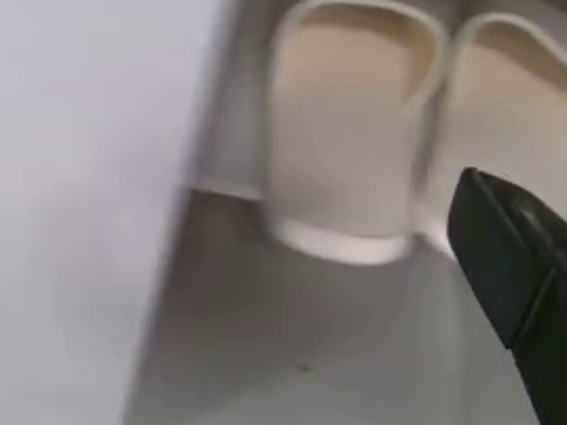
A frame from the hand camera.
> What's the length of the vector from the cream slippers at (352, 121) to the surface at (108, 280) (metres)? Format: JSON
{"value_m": 0.162}
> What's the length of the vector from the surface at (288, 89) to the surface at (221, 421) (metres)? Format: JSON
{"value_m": 0.307}
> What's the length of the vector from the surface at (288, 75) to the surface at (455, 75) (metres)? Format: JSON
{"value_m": 0.095}
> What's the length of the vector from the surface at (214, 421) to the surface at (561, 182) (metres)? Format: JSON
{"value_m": 0.322}
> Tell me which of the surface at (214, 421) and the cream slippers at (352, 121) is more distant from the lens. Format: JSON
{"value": "surface at (214, 421)"}
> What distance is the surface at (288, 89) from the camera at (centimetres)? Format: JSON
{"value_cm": 38.7}
